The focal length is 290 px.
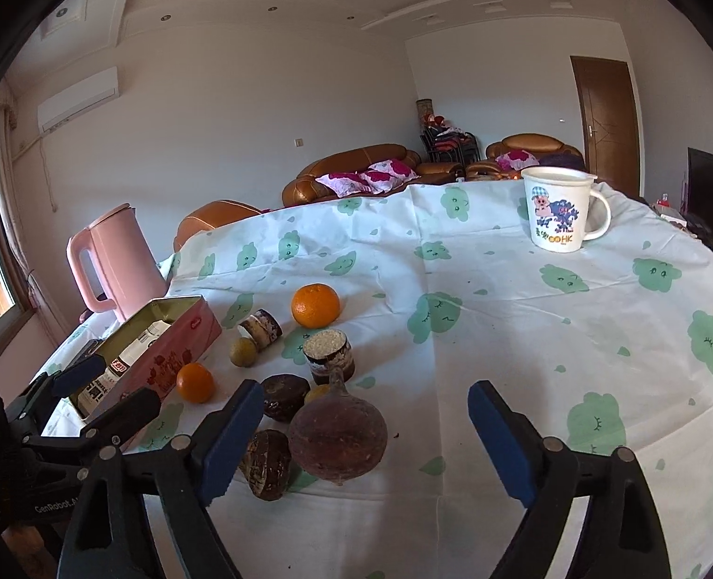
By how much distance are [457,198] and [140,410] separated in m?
0.454

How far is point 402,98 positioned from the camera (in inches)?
145.94

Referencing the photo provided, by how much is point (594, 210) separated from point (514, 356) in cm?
26.4

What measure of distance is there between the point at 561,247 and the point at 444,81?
4.699 meters

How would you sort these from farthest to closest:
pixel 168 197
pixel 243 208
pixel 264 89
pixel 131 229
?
pixel 264 89 > pixel 168 197 > pixel 243 208 > pixel 131 229

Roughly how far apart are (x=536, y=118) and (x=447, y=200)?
409.1 cm

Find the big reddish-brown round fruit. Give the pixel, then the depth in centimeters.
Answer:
[338, 434], 11.5 centimeters

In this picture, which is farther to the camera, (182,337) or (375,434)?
(182,337)

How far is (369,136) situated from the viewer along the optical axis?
11.199 feet

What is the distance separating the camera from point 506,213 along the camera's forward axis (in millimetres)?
380

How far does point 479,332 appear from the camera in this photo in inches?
8.19

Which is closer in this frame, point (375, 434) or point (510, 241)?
point (375, 434)

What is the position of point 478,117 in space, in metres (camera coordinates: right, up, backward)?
(1.797, 2.619, -3.487)

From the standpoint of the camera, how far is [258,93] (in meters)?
2.311

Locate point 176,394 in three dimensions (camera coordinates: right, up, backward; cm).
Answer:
(-17.6, -9.9, -22.4)

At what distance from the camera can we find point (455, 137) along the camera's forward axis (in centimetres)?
347.2

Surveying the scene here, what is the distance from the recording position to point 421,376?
0.187m

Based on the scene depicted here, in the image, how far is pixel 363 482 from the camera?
0.420ft
